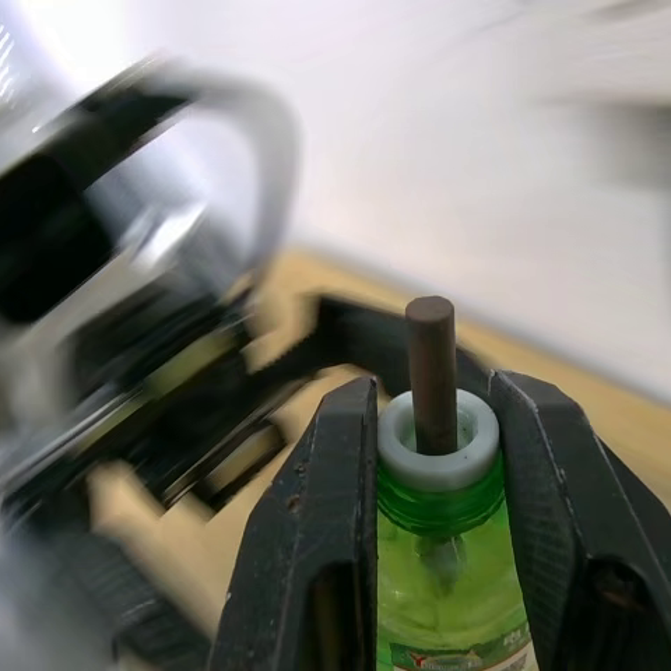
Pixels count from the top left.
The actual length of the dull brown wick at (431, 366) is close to 25 millimeters.
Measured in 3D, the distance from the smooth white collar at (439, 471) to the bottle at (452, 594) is 26 millimeters.
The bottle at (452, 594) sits 92 millimeters from the camera.
